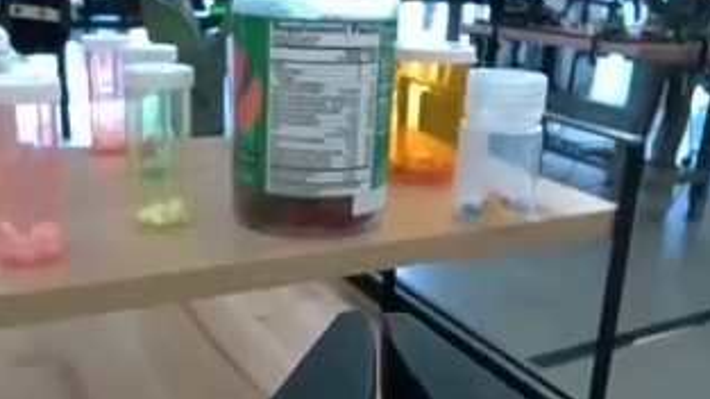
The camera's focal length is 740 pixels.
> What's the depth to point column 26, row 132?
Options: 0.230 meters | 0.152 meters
0.230 meters
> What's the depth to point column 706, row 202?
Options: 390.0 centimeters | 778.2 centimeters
390.0 centimeters
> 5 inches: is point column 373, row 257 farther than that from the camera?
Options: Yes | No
Yes
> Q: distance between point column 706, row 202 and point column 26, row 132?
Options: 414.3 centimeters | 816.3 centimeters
414.3 centimeters
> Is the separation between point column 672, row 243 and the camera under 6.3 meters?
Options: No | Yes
Yes
